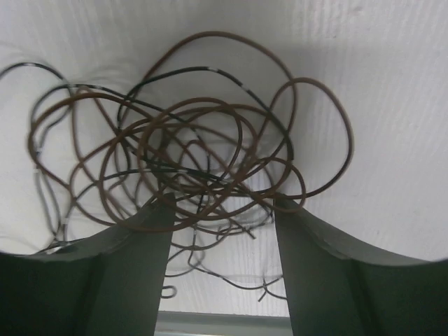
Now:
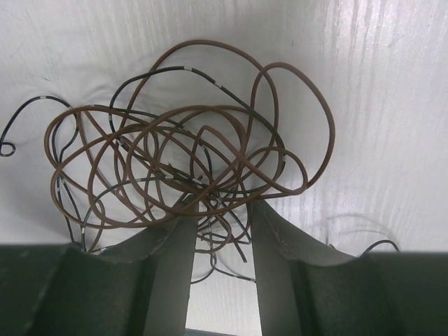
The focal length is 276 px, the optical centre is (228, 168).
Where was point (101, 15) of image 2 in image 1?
out of view
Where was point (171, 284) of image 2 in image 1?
on the gripper
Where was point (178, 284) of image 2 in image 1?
on the gripper
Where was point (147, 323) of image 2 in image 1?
on the gripper
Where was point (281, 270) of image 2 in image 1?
on the gripper
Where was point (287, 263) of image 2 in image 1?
on the gripper
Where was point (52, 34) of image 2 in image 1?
out of view
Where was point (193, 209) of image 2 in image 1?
on the gripper
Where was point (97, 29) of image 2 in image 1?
out of view
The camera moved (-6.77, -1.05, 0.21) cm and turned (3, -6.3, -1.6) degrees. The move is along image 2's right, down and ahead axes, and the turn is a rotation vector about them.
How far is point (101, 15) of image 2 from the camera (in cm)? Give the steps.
In image 1: out of view, so can't triangulate
Depth by eye ≈ 12.5 cm
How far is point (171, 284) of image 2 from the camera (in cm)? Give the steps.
In image 1: it moves with the camera, so can't triangulate
Depth by eye ≈ 8.2 cm
